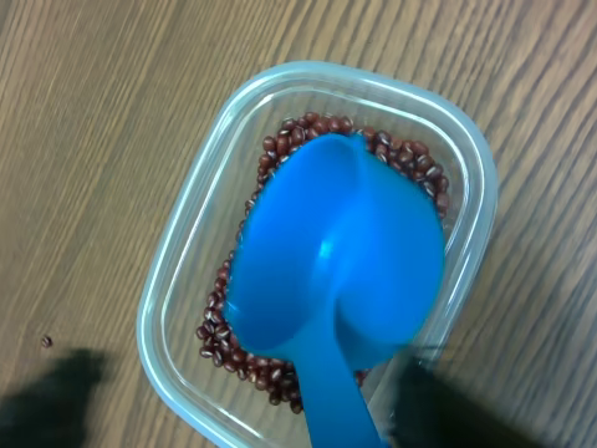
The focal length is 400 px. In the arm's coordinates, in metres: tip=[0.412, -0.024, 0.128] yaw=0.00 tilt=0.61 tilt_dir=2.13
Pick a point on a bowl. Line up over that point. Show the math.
Bowl: at (312, 86)
Where the gripper would land: (337, 303)
Error right in the image ≈ 0.000 m
Error up in the image ≈ 0.098 m
Image right, in the arm's axes = (cos(yaw), sin(yaw)) = (cos(0.00), sin(0.00)) = (1.000, 0.000)
Image up, in the arm's axes = (-sin(yaw), cos(yaw)) = (0.000, 1.000)
Move = error right × image right + error up × image up = 0.000 × (1.000, 0.000) + 0.098 × (0.000, 1.000) = (0.000, 0.098) m
New position = tip + move = (0.412, -0.024) + (0.000, 0.098) = (0.412, 0.074) m
Distance to move = √(0.000² + 0.098²) = 0.098 m
Lined up to begin with (within 0.02 m)? 0.098 ≥ 0.02, so no
